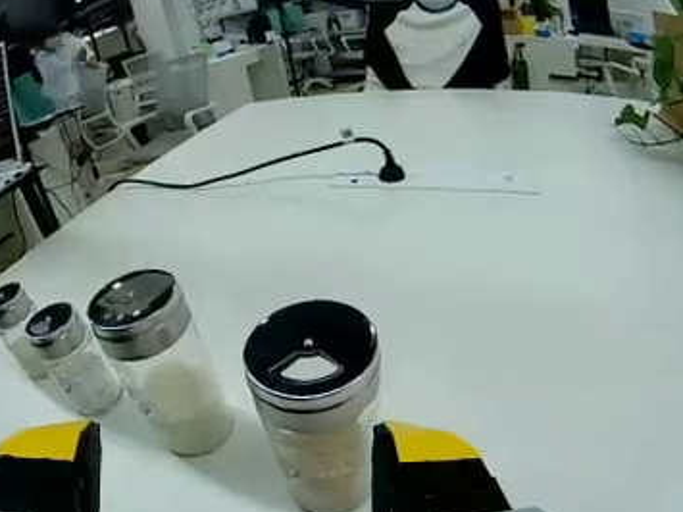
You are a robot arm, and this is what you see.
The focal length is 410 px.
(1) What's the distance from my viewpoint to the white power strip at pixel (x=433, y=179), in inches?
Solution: I'd say 21.7 inches.
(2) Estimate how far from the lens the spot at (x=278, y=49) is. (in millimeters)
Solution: I'd say 3898 millimeters.
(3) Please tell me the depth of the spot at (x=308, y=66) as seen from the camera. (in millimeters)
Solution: It's 4666 millimeters away.
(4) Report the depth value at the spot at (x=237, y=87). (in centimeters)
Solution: Looks like 341.5 centimeters.
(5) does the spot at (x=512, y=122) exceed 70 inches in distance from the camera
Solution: no
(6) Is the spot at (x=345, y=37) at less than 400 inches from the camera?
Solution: yes
